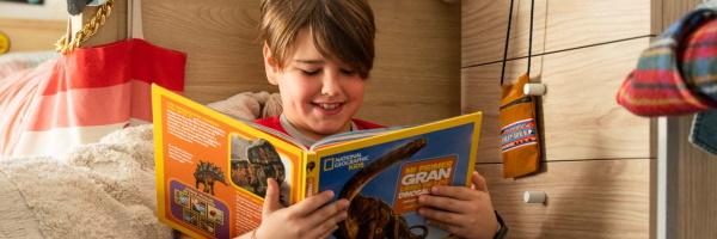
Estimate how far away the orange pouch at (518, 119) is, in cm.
130.9
